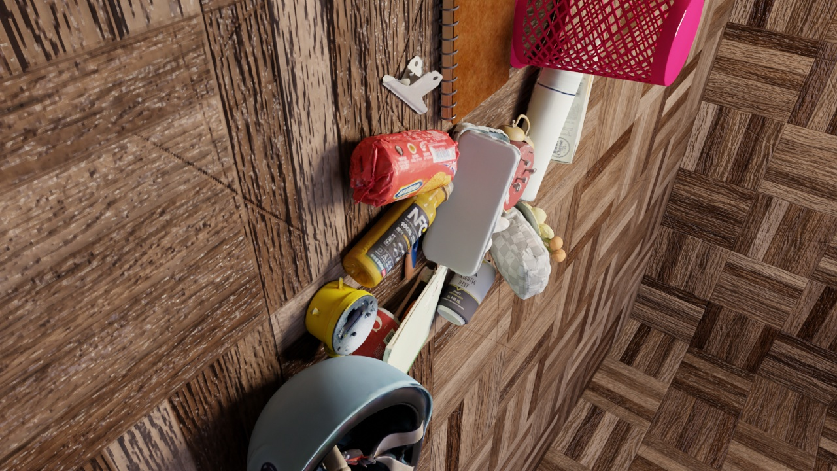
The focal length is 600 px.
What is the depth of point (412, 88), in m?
0.686
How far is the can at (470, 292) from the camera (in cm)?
103.8
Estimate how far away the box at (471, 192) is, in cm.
84.9
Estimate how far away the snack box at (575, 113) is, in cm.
108.3
